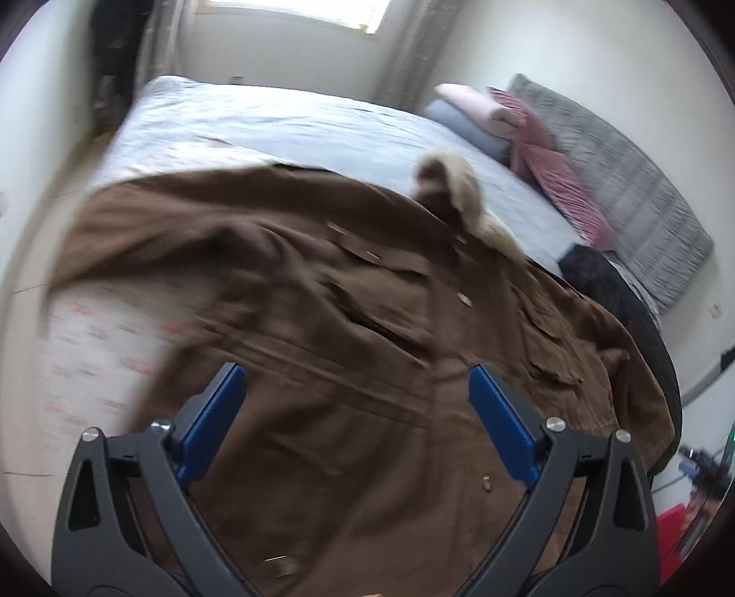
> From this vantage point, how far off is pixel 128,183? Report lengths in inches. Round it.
10 in.
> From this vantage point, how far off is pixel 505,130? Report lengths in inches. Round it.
45 in.
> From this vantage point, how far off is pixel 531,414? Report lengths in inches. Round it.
3 in.
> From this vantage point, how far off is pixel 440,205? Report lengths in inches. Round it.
14 in.
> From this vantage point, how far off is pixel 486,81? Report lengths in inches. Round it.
64 in.
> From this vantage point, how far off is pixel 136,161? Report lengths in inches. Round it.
13 in.
